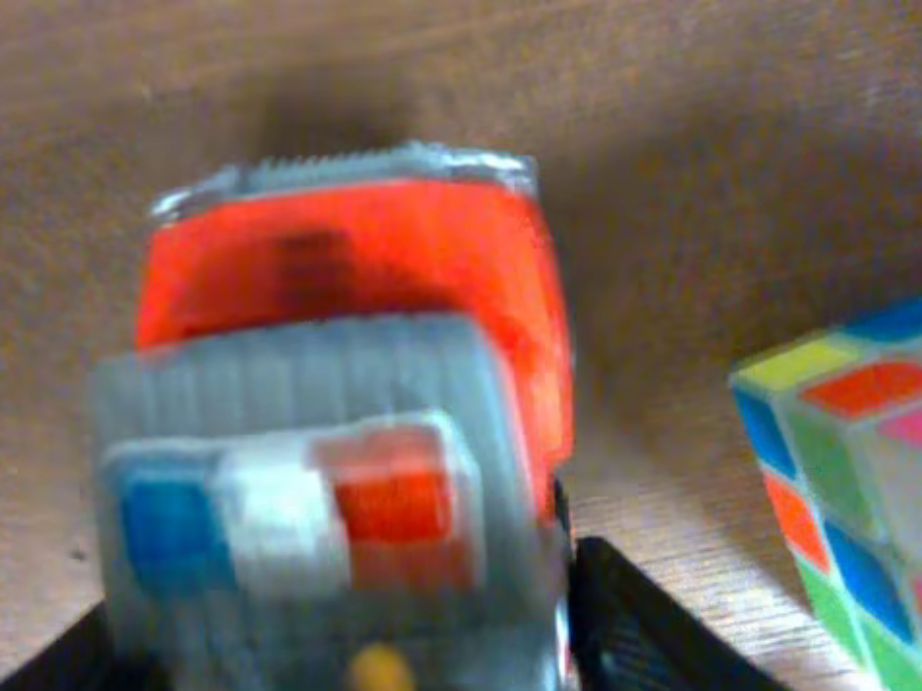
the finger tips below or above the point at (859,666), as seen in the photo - Above.
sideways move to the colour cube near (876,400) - Right 6.7 cm.
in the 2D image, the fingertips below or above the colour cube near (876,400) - Below.
